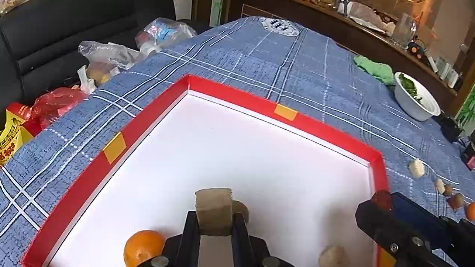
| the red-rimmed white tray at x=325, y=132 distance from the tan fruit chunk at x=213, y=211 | 0.179 m |
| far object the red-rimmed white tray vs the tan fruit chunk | the red-rimmed white tray |
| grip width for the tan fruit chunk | 0.018 m |
